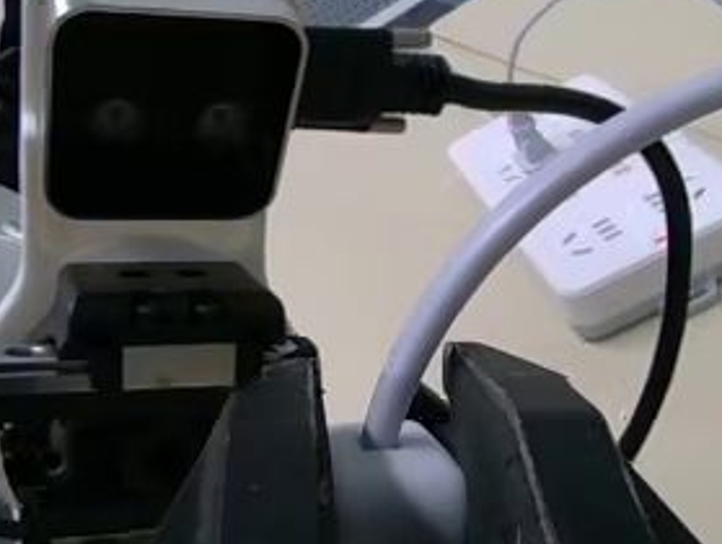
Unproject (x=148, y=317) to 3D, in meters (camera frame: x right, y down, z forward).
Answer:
(-0.035, 0.008, 0.167)

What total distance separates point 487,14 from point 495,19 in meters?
0.018

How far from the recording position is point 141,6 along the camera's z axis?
0.146 m

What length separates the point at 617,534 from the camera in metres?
0.068

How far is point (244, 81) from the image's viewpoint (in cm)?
16.0

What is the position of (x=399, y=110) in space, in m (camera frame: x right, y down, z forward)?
(0.007, -0.030, 0.192)

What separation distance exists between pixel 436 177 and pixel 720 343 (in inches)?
8.74

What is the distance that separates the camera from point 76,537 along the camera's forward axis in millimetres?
178

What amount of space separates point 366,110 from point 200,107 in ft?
0.122

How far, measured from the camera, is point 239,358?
6.88 inches

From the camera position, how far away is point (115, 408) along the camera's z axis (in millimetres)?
170

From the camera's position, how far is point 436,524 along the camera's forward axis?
87mm

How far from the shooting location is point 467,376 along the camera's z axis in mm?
94

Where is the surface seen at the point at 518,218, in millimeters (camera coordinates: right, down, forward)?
(15, -5, 102)

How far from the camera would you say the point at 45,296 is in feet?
0.581

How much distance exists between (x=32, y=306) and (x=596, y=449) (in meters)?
0.129
